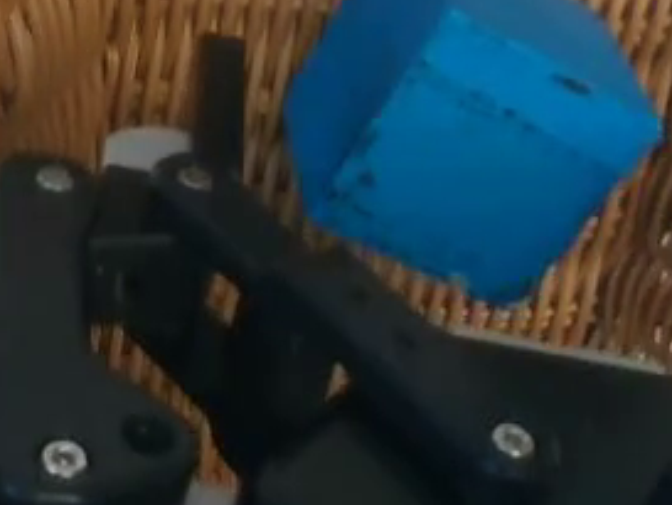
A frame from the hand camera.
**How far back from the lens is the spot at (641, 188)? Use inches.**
Depth: 13.9 in.

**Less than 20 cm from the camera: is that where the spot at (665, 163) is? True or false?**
False.

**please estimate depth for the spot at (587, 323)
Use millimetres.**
About 372 mm.

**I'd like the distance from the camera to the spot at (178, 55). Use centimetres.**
The spot at (178, 55) sits about 32.1 cm away.

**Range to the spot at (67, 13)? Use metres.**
Close to 0.291 m.

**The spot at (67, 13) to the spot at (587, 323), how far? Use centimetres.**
Best guess: 15.4 cm.

